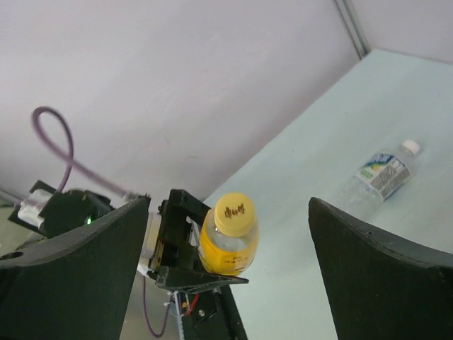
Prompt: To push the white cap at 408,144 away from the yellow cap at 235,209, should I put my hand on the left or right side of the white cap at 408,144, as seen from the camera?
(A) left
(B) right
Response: (A)

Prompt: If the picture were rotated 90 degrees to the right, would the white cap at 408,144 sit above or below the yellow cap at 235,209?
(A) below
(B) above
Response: (A)

